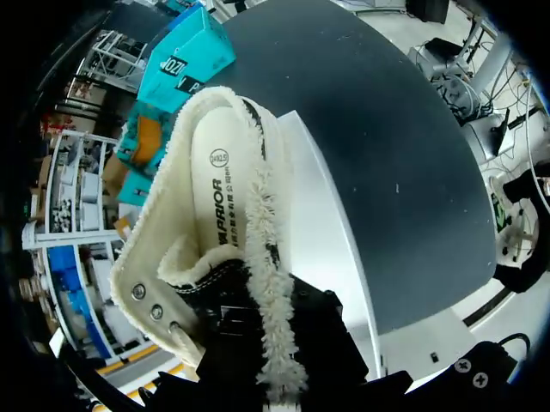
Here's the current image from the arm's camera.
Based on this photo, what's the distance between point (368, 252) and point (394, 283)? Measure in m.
0.079 m
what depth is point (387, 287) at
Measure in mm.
255 mm
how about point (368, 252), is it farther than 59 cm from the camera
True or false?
false
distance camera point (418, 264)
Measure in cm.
23.4 cm
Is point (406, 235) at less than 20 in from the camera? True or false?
true
